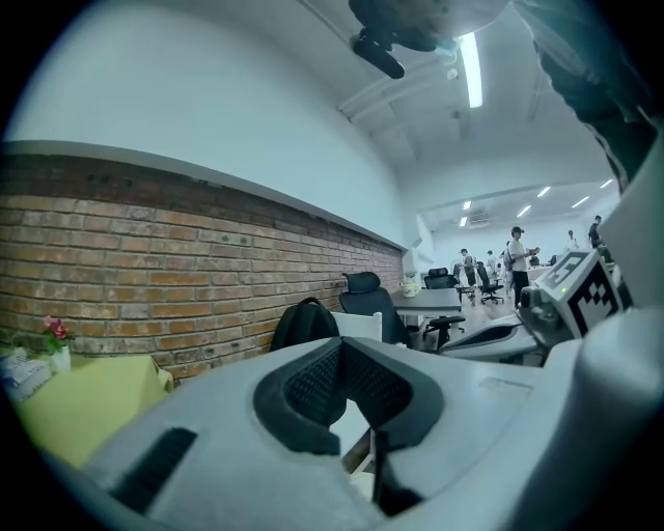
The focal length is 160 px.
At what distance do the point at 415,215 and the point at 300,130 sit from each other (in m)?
2.32

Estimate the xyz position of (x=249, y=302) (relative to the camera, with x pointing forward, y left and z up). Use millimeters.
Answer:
(644, 389, -178)

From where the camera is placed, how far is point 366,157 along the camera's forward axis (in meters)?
1.62

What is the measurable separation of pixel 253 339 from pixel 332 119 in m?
1.80

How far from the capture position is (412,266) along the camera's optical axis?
8.161ft

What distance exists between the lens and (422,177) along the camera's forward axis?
2.38 metres

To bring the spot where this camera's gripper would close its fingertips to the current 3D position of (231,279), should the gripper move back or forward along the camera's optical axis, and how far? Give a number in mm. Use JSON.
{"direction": "forward", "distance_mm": 489}

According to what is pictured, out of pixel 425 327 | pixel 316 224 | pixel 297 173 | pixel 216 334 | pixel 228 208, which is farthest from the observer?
pixel 425 327

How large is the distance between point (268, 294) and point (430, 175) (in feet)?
9.98

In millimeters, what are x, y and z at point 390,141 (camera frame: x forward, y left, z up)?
(2060, -876, 1950)

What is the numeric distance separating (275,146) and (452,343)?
98.7cm

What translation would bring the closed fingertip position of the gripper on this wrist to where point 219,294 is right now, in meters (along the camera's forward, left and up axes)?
(0.440, 0.484, -0.074)

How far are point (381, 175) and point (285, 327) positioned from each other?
2125mm

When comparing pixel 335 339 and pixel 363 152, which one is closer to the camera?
pixel 335 339

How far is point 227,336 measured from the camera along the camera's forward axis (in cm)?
54.3

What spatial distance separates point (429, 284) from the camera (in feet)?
8.33

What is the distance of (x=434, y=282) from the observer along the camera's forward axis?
2492 mm

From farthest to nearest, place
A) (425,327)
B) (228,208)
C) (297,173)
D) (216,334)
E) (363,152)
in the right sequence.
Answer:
(425,327), (363,152), (297,173), (228,208), (216,334)

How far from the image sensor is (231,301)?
1.918ft

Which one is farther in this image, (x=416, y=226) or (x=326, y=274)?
(x=416, y=226)

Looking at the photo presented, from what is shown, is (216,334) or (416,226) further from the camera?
(416,226)

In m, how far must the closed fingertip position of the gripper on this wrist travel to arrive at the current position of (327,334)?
0.51

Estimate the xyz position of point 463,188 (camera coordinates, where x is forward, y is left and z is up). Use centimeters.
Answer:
(198.6, -207.1, 122.0)

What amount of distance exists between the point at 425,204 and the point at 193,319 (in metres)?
3.09

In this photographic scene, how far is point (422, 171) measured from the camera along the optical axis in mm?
2372

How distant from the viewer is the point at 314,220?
1.04 metres

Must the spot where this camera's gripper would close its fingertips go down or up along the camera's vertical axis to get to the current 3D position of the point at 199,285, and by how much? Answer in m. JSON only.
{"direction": "down", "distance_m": 0.035}
